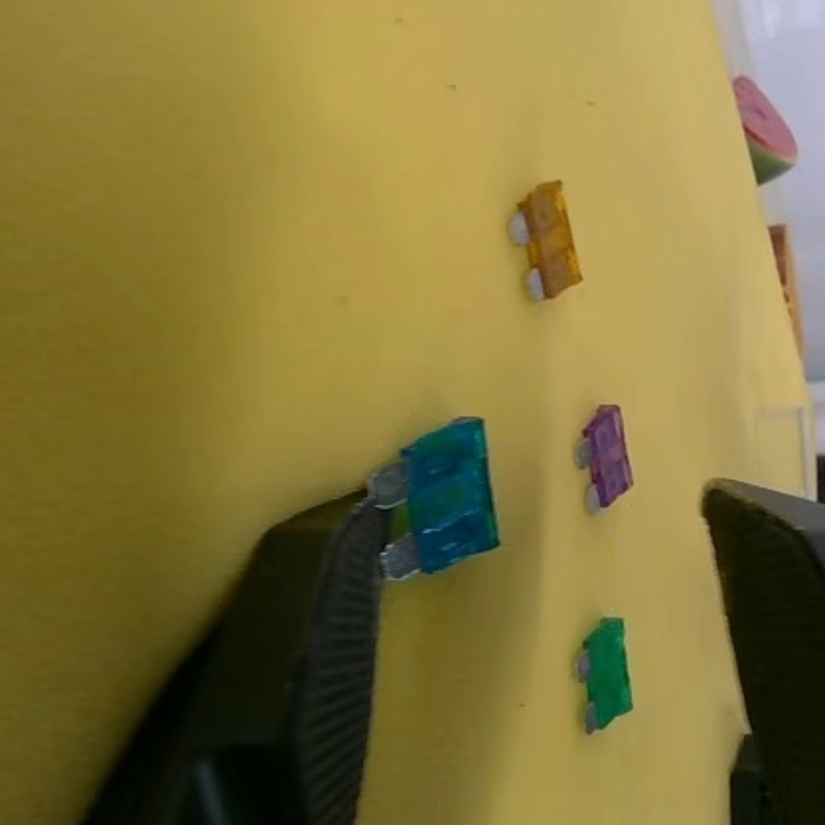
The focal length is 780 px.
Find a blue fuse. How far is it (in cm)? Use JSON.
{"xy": [441, 476], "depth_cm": 9.8}
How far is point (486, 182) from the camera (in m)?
0.125
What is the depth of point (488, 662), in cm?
11.1
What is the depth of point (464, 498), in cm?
9.8
